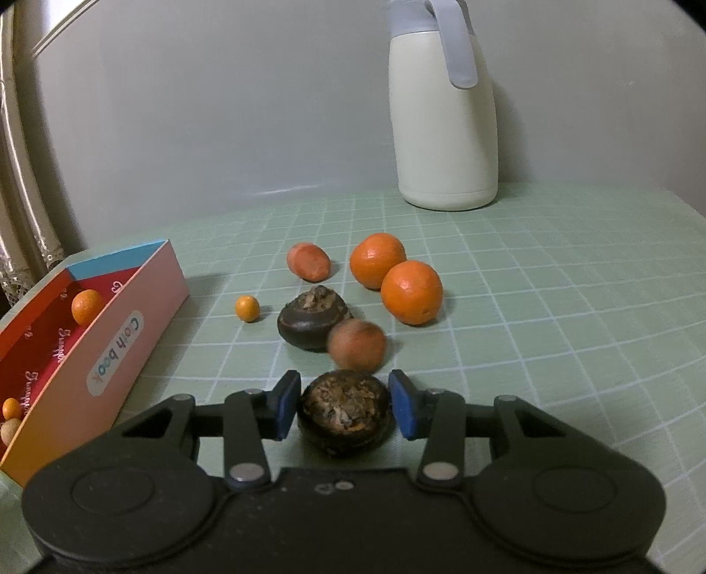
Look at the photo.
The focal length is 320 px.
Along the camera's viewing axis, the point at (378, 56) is 36.4 cm out.
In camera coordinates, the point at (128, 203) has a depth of 52.8 cm.
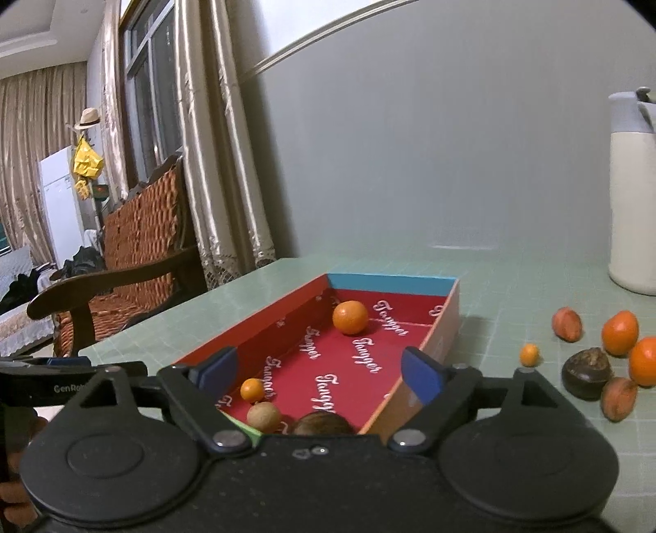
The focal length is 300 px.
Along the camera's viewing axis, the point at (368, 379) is 25.5 cm out.
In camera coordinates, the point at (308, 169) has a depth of 70.5 cm.
